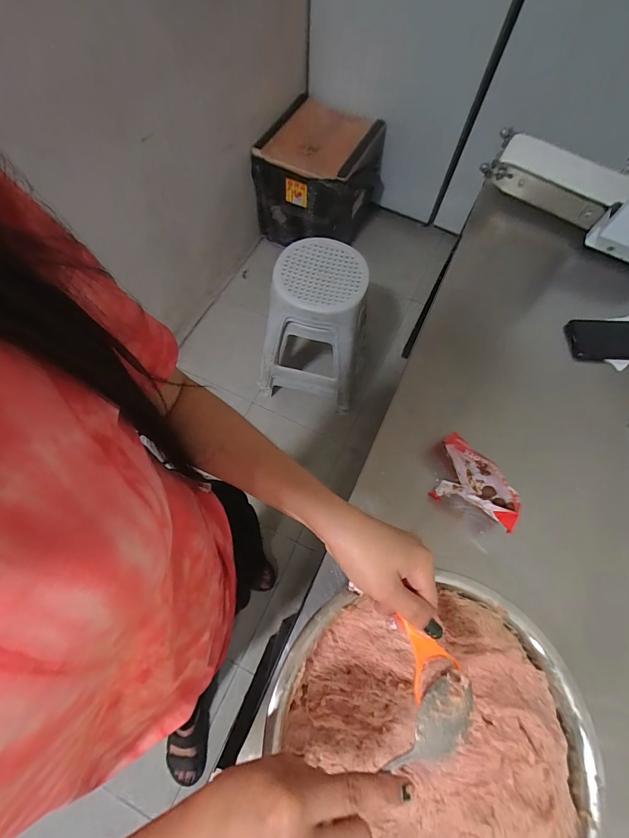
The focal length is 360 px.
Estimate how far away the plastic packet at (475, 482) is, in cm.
50.3
